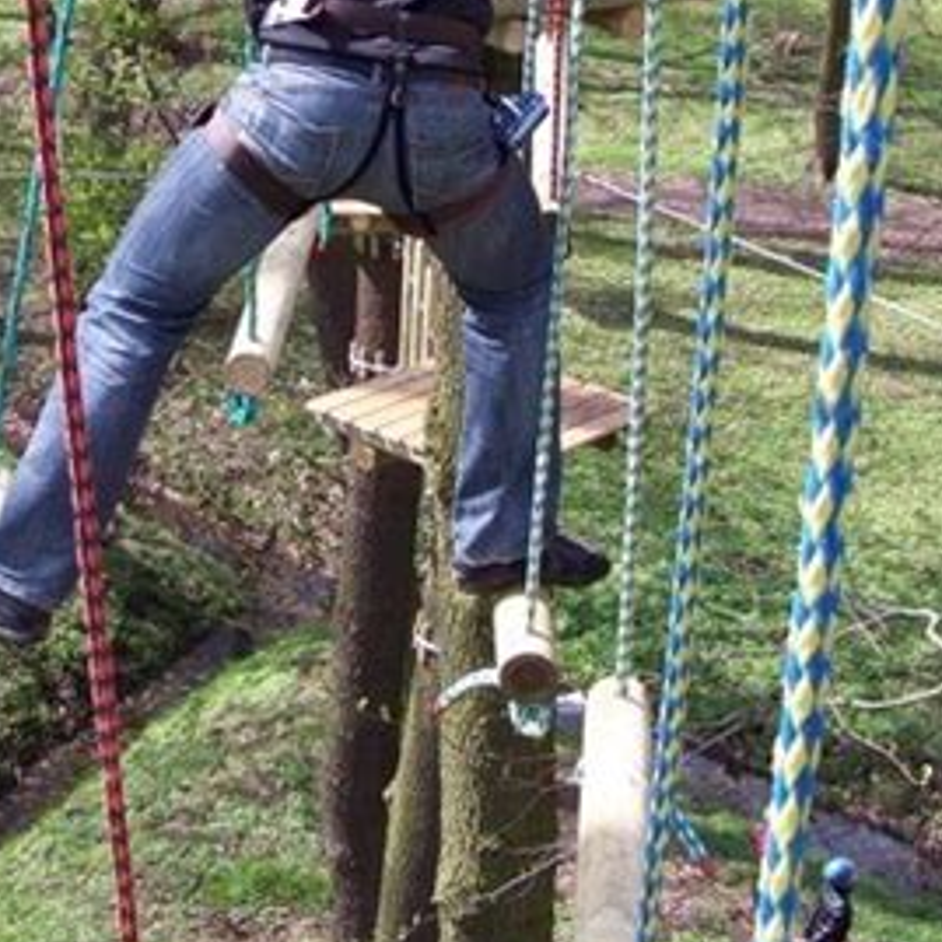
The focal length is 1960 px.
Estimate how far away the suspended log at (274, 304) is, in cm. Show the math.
Endpoints: (311, 209), (247, 398)
Real size ~ 36.8 cm
Size in the image = sqrt((311 - 247)**2 + (398 - 209)**2) = 200 px
Distance = focal length * real size / size in the image = 1960 * 36.8 / 200 = 360.6 cm
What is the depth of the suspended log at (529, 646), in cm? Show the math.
Endpoints: (521, 591), (527, 701)
Real size ~ 14.1 cm
Size in the image = sqrt((527 - 521)**2 + (701 - 591)**2) = 110 px
Distance = focal length * real size / size in the image = 1960 * 14.1 / 110 = 251.2 cm
